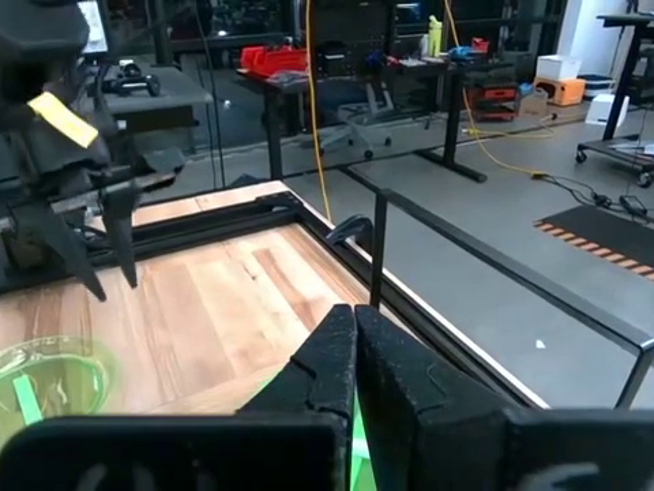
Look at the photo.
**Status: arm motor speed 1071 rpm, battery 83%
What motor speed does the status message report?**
1071 rpm

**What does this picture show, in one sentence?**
A robot's black gripper is seen up close over a wooden tabletop with a black frame, with another robot arm at the left and a workshop with desks and cables behind.

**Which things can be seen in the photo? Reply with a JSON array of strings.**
["black robot gripper", "robot arm", "wooden tabletop", "black metal frame", "translucent green container", "desks", "office chair", "yellow cables", "red bin", "floor mat with striped edge"]

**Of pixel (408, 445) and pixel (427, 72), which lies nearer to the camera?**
pixel (408, 445)

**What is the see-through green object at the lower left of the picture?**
It is a translucent green bowl or similar round container.

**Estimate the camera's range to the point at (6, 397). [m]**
0.4

